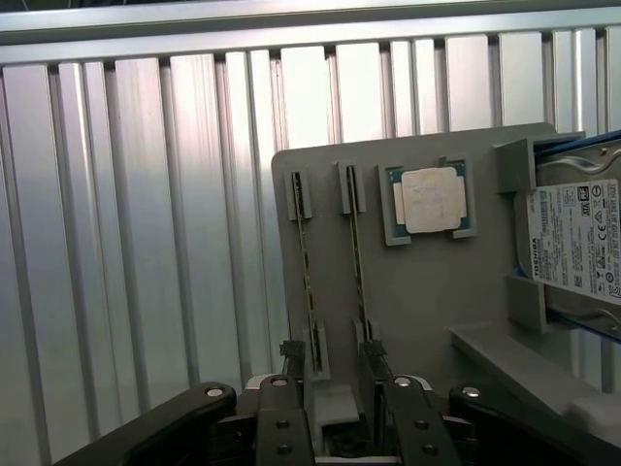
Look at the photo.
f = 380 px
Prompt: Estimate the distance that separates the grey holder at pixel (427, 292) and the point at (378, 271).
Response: Roughly 3.9 cm.

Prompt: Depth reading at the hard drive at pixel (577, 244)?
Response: It's 20.9 cm away.

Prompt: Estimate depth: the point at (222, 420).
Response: The depth is 9.8 cm.

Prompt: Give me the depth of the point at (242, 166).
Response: 28.0 cm or so.

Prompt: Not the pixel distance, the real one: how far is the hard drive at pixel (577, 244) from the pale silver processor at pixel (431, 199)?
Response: Best guess: 8.9 cm.

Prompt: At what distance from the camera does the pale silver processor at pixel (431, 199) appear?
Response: The camera is 26.1 cm from the pale silver processor at pixel (431, 199).

